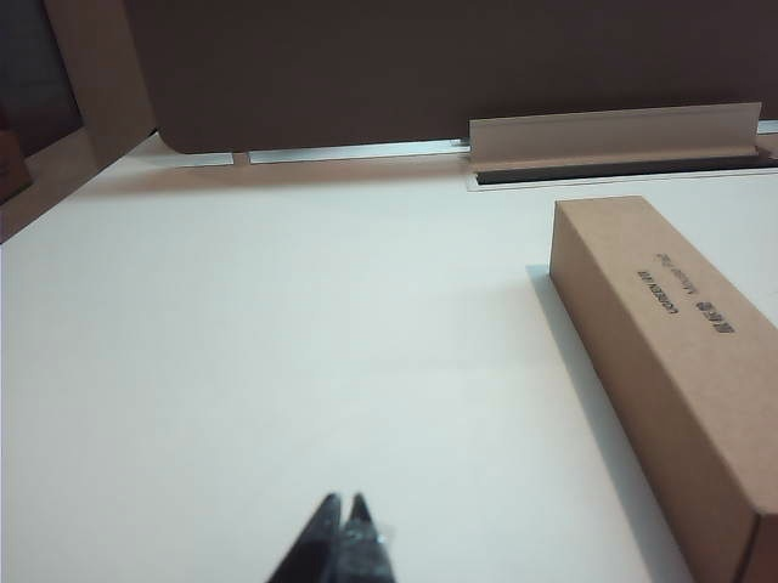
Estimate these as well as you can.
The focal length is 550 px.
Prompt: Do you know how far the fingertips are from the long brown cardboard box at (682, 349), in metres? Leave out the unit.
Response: 0.221

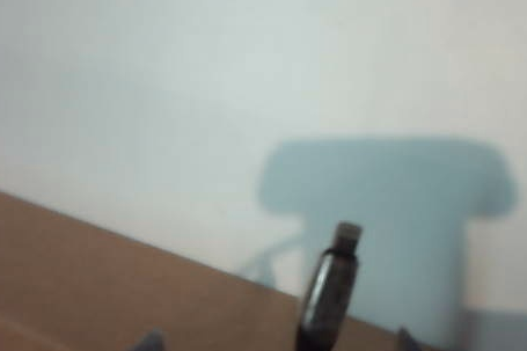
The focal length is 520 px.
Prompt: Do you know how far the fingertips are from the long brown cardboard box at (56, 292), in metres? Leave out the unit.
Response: 0.099

